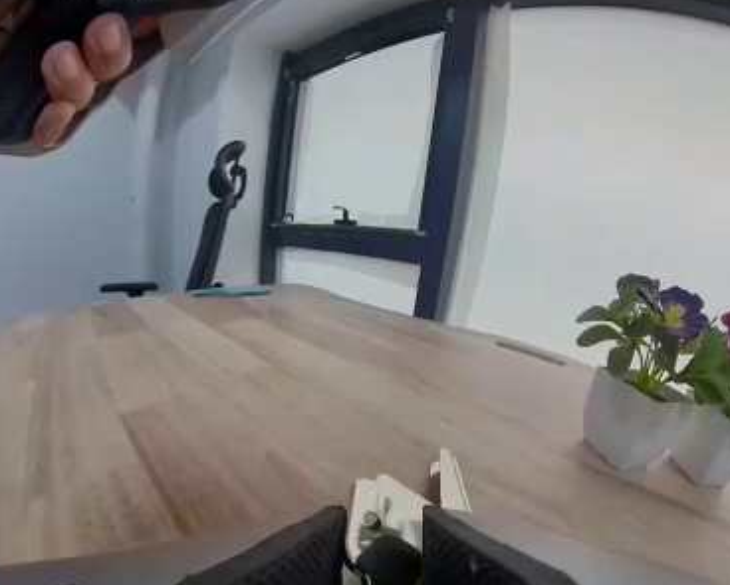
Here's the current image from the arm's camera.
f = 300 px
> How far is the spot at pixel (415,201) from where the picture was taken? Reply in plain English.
I'd estimate 1.011 m.
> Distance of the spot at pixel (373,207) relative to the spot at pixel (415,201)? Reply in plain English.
About 0.178 m.
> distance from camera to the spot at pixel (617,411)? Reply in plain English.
Around 0.174 m.
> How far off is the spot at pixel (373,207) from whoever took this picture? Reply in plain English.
Roughly 1.128 m.
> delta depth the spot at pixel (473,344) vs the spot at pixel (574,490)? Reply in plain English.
Approximately 0.320 m.
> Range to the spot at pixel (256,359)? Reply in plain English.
Depth: 0.316 m.
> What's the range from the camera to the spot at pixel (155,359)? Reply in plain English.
Roughly 0.290 m from the viewpoint.
